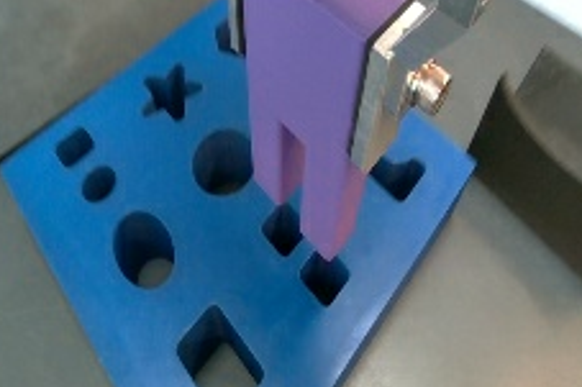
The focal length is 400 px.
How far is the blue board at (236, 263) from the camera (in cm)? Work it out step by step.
True size ≈ 23.8 cm
Edge pixels: (40, 138), (362, 344)
Size in the image = sqrt((362 - 40)^2 + (344 - 138)^2) = 382 px
Depth = focal length * true size / size in the image = 400 * 23.8 / 382 = 24.9 cm
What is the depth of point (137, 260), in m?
0.278
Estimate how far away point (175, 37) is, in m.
0.328
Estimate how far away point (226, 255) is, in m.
0.240
